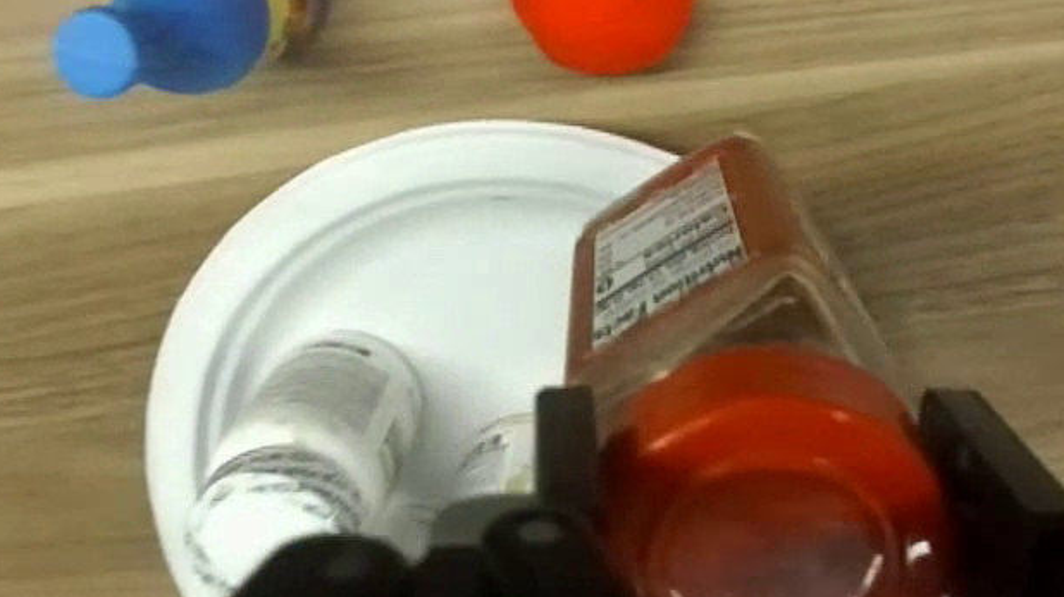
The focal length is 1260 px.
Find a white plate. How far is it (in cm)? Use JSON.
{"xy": [408, 246], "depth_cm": 35.5}
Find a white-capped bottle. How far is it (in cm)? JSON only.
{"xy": [309, 456], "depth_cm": 30.5}
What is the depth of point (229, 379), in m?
0.366
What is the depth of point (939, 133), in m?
0.334
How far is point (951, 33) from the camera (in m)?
0.325
